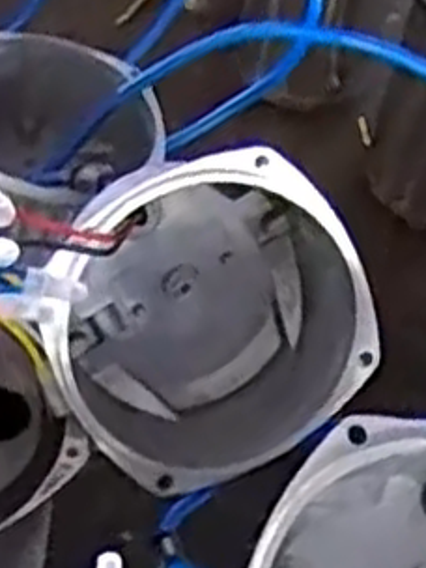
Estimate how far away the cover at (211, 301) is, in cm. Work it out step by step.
Opposite edges: (59, 388), (352, 242)
Actual span ≈ 14.5 cm
Apparent span = √((352 − 59)² + (388 − 242)²) = 327 px
Focal length ≈ 1150 px
Distance from the camera = focal length × actual span / apparent span = 1150 × 14.5 / 327 = 51.0 cm
